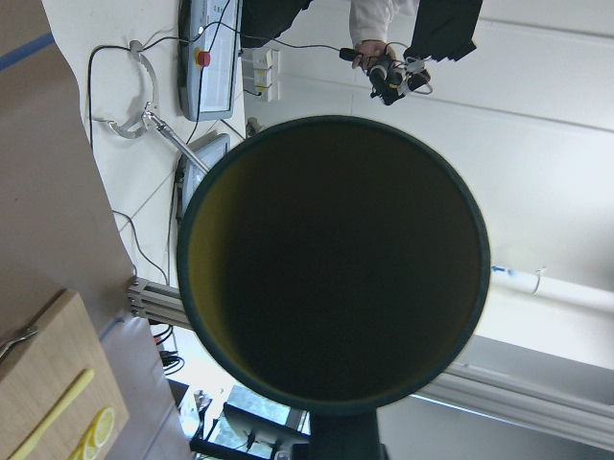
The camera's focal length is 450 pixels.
**Question:** Please report the distance between the lens and the surface at (x=215, y=238). Answer in a sentence.
**Answer:** Measured from the camera, the surface at (x=215, y=238) is 12.8cm away.

**Question:** Tell me the distance between the camera and the surface at (x=599, y=444). Answer in a sentence.
**Answer:** The surface at (x=599, y=444) lies at roughly 54.5cm from the camera.

**Question:** Distance from the surface at (x=599, y=444) to the surface at (x=402, y=67)? Answer in a sentence.
**Answer:** The surface at (x=402, y=67) and the surface at (x=599, y=444) sit about 86.1cm from each other.

